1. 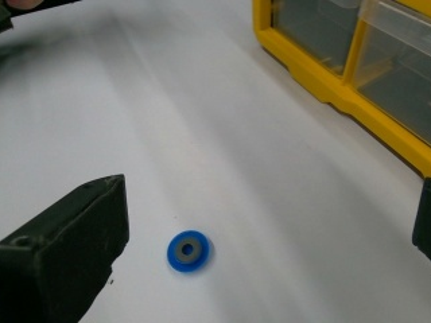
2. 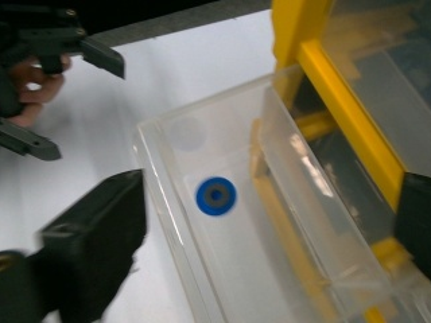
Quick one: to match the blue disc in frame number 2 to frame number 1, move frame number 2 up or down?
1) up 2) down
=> 2
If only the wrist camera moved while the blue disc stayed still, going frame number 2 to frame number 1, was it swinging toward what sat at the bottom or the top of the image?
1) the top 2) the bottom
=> 1
